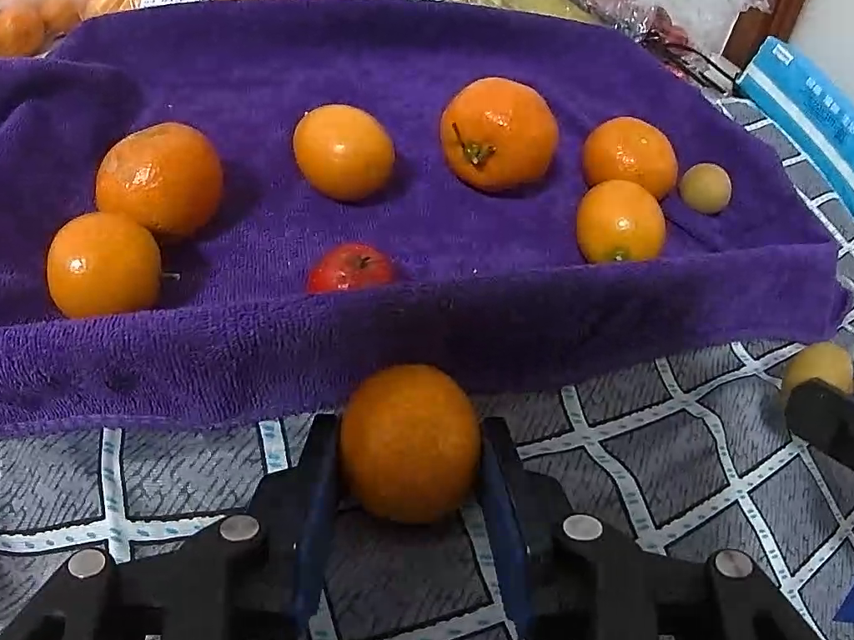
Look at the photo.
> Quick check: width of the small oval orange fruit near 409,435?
roughly 3.0 cm
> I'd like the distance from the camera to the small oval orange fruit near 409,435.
roughly 10.2 cm
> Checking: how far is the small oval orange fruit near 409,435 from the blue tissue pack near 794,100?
roughly 39.2 cm
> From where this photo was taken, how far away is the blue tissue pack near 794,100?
roughly 28.6 cm
